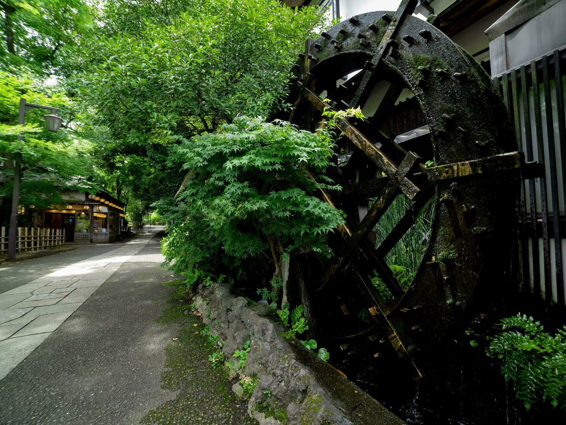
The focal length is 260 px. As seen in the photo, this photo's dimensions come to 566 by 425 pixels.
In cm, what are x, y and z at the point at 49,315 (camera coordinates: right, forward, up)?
(-365, 426, -162)

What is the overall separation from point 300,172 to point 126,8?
843 cm

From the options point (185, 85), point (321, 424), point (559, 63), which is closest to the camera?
point (321, 424)

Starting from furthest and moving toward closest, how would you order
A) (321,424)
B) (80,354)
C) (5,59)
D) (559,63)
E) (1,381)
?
(5,59)
(80,354)
(1,381)
(559,63)
(321,424)

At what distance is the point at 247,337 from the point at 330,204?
1.69m

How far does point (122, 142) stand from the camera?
817cm

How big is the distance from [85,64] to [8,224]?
1120 centimetres

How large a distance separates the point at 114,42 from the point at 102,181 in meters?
15.7

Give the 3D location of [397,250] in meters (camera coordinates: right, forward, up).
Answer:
(1.94, 4.24, -0.63)

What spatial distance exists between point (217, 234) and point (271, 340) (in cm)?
138

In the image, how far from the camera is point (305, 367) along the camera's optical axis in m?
1.92

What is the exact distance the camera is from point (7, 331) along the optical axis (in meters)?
3.68

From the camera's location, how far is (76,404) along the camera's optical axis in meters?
2.27

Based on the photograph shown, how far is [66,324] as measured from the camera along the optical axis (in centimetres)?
391

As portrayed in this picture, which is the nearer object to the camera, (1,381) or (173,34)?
(1,381)

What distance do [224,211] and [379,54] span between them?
2.48 metres

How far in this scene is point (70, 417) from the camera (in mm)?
2116

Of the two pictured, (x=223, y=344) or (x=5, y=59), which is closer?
(x=223, y=344)

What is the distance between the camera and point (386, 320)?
2.59 meters

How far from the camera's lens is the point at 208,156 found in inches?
106

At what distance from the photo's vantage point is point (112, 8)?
734 centimetres

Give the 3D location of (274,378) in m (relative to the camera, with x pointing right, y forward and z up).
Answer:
(-0.06, 2.06, -1.32)
